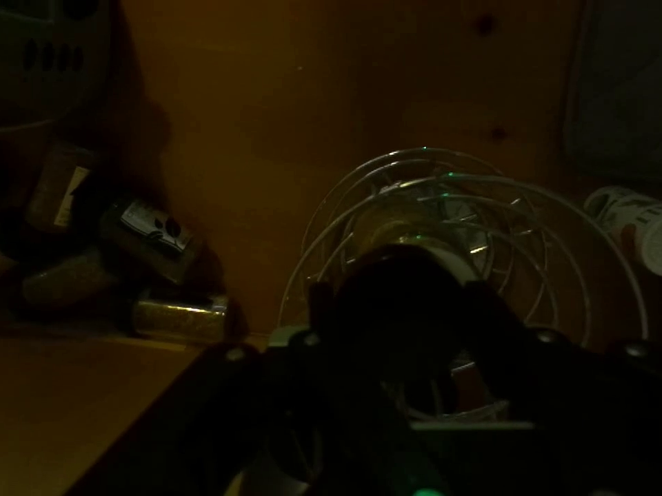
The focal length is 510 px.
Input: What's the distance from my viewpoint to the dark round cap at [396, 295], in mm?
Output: 173 mm
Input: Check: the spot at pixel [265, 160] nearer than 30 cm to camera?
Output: No
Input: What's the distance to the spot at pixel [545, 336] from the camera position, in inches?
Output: 5.1 in
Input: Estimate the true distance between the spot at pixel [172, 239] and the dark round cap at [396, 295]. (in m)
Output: 0.256 m
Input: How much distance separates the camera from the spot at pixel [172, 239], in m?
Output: 0.383 m
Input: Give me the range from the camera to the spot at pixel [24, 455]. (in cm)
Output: 29.7 cm
